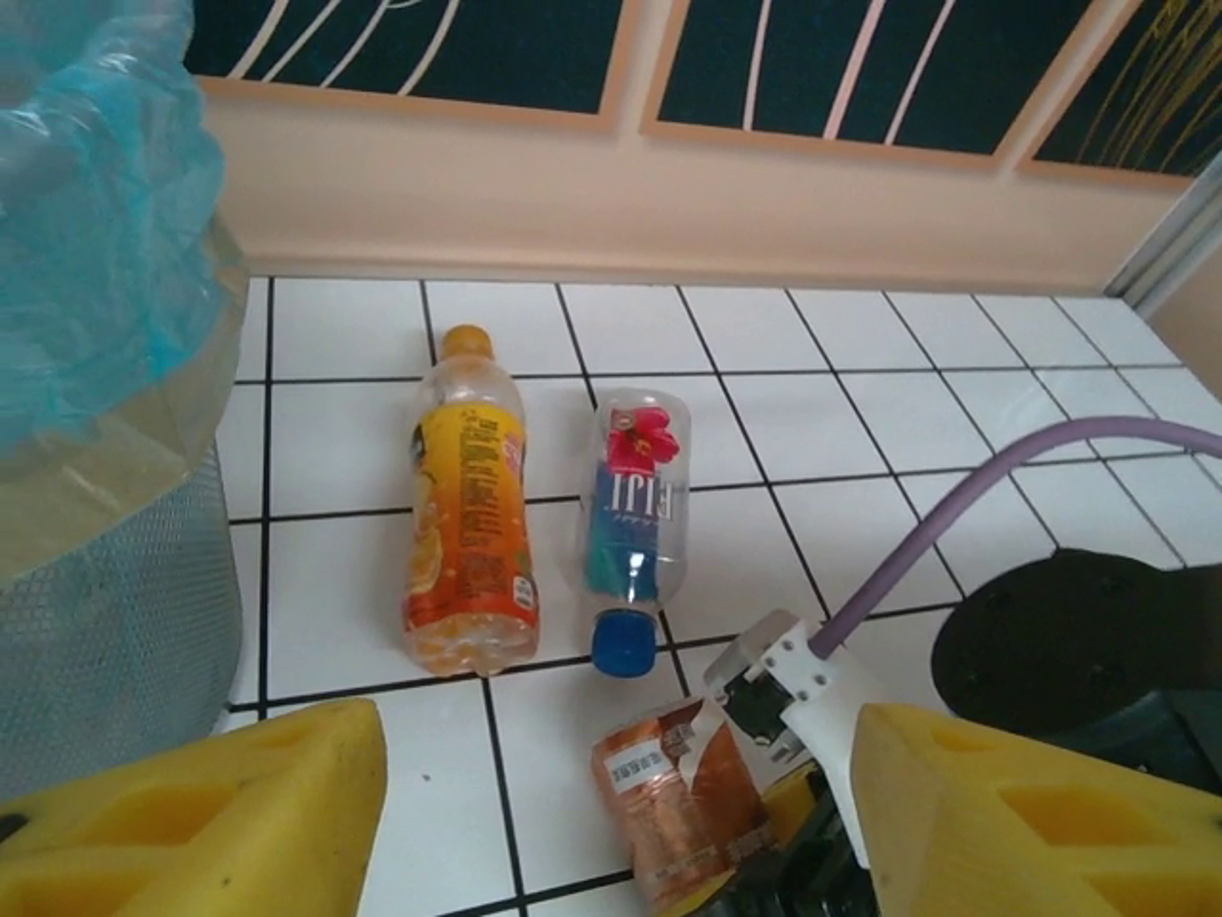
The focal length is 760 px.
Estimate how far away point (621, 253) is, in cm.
61.7
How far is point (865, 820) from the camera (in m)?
0.091
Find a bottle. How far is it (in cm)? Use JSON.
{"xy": [472, 597], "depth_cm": 32.3}
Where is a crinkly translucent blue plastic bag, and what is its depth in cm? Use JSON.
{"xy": [121, 272], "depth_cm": 13.2}
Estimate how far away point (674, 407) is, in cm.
51.6
